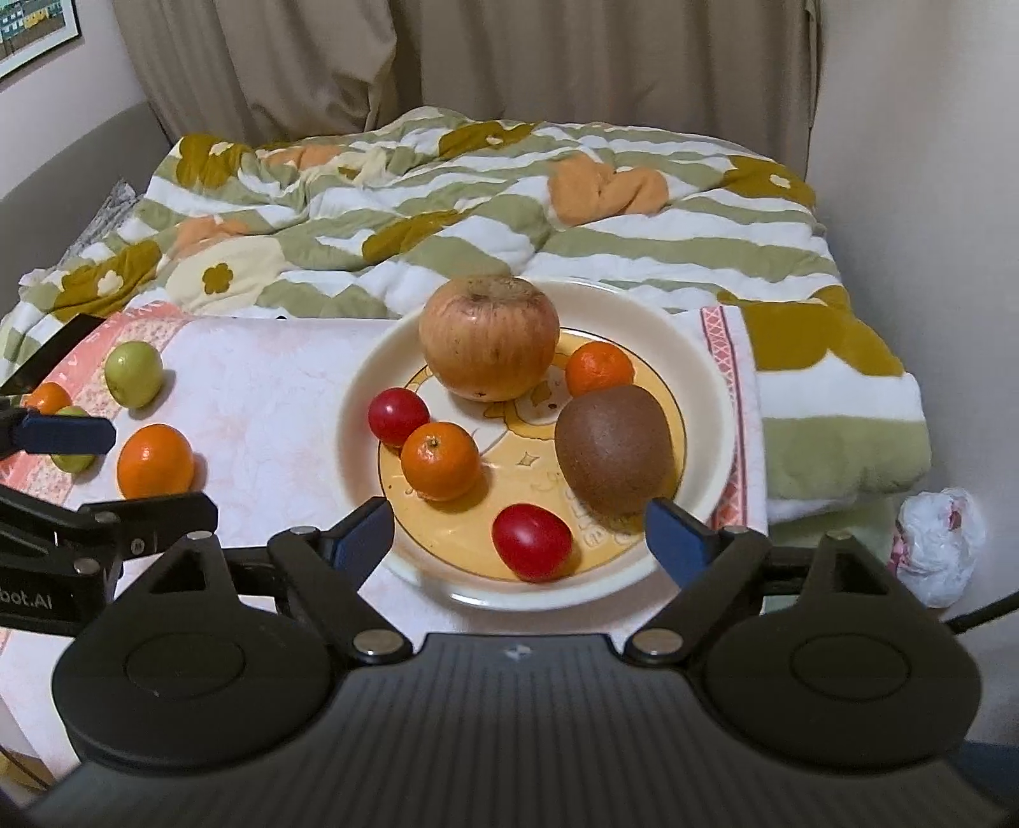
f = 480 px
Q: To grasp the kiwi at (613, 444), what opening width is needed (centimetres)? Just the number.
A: 5.1
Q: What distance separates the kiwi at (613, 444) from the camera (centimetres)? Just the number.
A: 20.0
